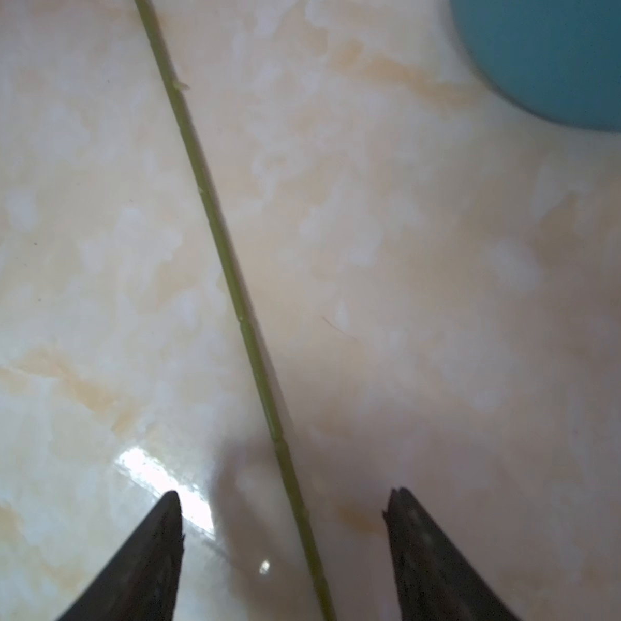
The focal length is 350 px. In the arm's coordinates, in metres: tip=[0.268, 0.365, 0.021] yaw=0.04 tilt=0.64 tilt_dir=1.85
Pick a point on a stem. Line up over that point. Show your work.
Stem: pixel (227, 269)
Spot straight below the gripper: (286, 494)
Error right in the picture ≈ -0.019 m
Error up in the picture ≈ 0.067 m
Picture right, in the arm's axes = (cos(yaw), sin(yaw)) = (cos(0.04), sin(0.04)) = (0.999, 0.040)
Picture up, in the arm's axes = (-sin(yaw), cos(yaw)) = (-0.040, 0.999)
Move = error right · picture right + error up · picture up = -0.019 · (0.999, 0.040) + 0.067 · (-0.040, 0.999) = (-0.022, 0.066) m
Goal = tip + move = (0.268, 0.365) + (-0.022, 0.066) = (0.246, 0.431) m
Distance to move = √((-0.022)² + 0.066²) = 0.070 m
Lined up to begin with (within 0.02 m)? 0.070 ≥ 0.02, so no
